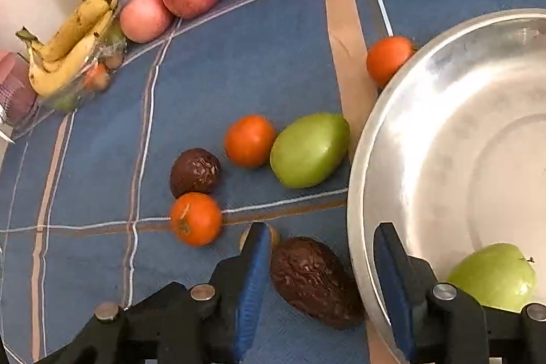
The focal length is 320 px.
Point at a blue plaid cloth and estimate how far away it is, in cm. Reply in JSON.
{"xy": [82, 201], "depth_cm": 28.7}
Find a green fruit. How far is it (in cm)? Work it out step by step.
Pixel: (307, 151)
Endpoints: (275, 174), (347, 124)
Size in pixels = √((347 − 275)² + (174 − 124)²) = 88 px
Real size ≈ 5.2 cm
Distance = focal length × real size ÷ size in pixels = 320 × 5.2 ÷ 88 = 18.9 cm
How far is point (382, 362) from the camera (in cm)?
14.3
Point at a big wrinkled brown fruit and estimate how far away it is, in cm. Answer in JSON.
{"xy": [307, 273], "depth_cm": 15.3}
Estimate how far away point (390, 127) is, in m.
0.172
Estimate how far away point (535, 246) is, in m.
0.140
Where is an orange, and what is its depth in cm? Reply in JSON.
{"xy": [196, 213], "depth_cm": 19.3}
